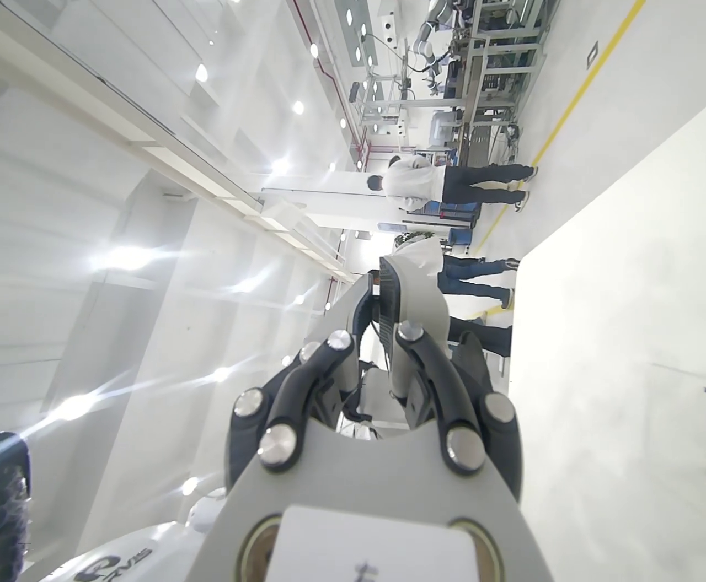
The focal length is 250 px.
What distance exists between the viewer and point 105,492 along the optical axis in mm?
4901

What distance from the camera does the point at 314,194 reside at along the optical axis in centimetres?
672.4

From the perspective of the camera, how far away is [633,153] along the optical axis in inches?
51.10

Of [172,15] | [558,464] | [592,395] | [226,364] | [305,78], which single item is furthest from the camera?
[305,78]

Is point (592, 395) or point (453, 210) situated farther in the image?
point (453, 210)

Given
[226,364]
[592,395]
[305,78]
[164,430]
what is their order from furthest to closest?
[305,78] > [226,364] > [164,430] > [592,395]

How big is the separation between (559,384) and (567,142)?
2.426m

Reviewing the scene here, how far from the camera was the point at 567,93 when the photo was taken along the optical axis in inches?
83.97

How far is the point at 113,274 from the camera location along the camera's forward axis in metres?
5.411

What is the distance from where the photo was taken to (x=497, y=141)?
431.7 cm

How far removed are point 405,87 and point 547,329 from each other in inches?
190.08

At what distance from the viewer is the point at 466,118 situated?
3.871 metres

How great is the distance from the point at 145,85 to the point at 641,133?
7.206 m

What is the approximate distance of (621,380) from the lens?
11.47 inches

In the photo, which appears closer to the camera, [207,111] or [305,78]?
[207,111]

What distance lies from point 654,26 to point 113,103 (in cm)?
670.0

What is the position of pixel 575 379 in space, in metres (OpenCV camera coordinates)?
(0.306, 0.163, 0.374)

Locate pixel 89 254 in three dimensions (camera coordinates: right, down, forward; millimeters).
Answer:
(-5545, -342, 4764)

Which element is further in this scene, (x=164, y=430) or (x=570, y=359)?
(x=164, y=430)

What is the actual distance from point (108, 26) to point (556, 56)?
675.7cm

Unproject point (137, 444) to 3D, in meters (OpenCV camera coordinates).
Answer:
(-5.186, 3.769, 5.364)

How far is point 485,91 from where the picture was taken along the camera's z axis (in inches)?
150.93

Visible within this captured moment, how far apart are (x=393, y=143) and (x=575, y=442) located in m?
9.200
